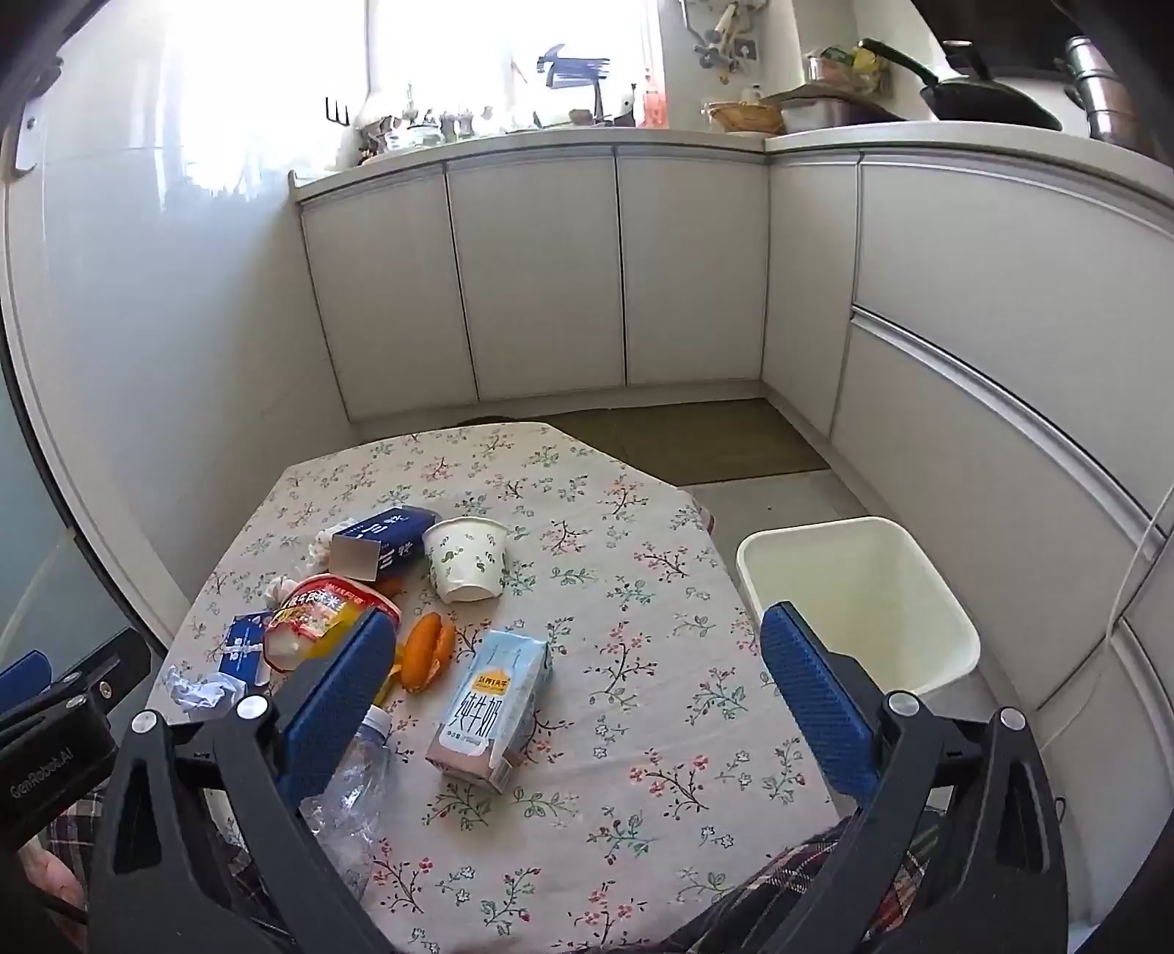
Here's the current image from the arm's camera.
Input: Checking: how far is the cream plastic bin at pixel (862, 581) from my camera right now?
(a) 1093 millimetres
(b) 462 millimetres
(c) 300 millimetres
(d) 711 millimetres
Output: (b)
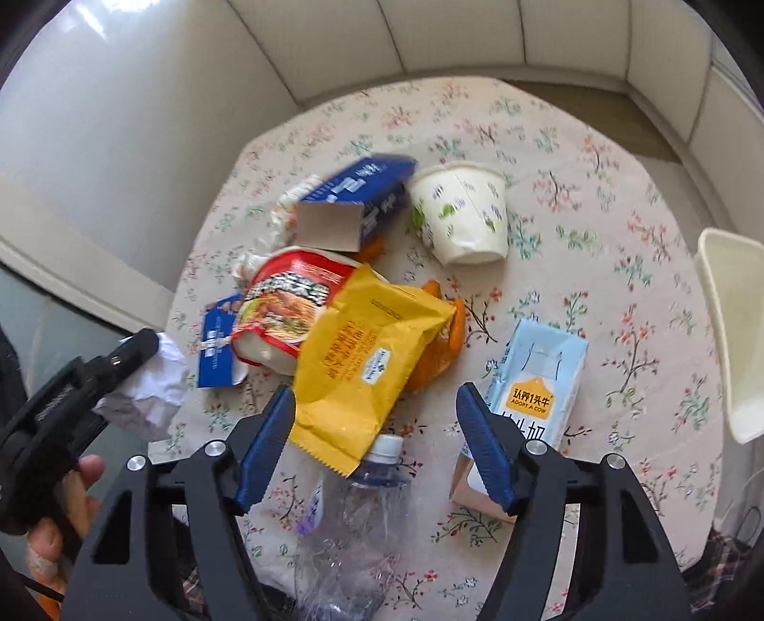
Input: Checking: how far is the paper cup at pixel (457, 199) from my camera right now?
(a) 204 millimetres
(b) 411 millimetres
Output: (a)
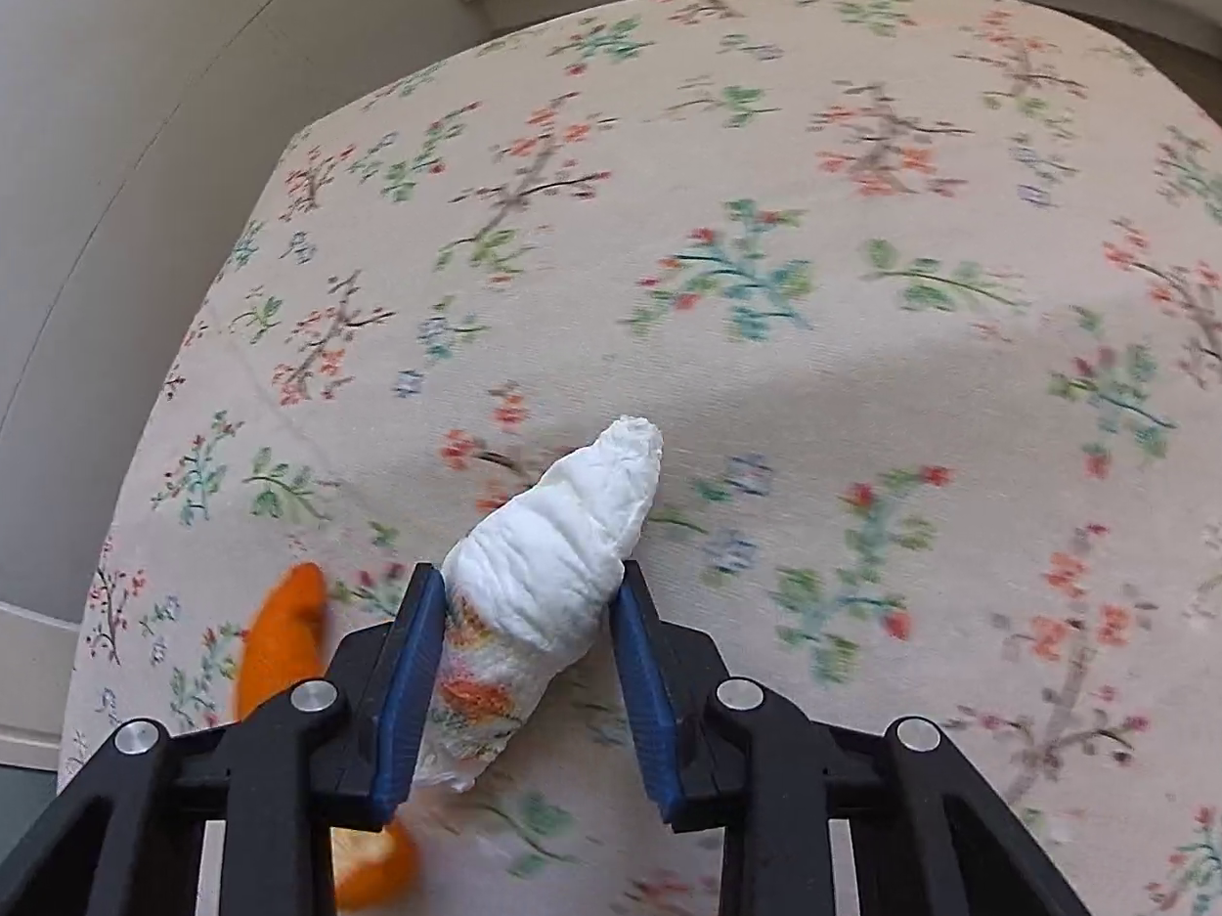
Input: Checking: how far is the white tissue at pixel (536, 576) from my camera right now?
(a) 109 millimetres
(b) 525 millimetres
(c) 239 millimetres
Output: (a)
